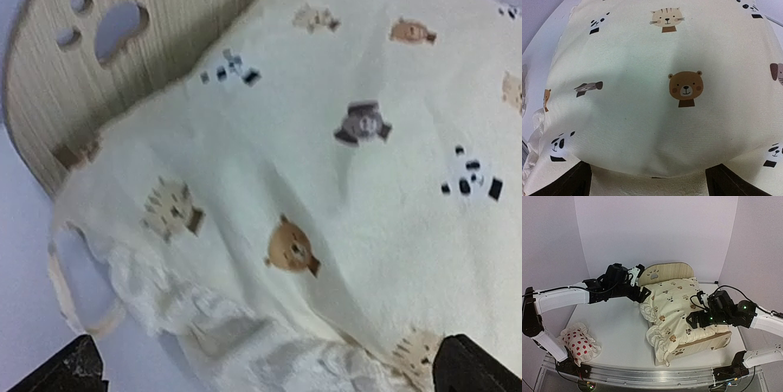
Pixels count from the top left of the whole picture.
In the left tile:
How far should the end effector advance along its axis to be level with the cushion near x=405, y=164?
11cm.
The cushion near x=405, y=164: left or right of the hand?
Right.
